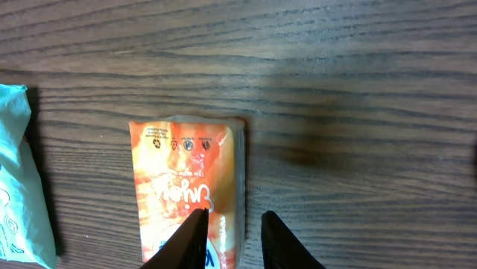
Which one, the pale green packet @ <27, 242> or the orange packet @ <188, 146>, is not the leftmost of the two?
The orange packet.
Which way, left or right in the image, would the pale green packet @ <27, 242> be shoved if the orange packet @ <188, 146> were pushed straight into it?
Left.
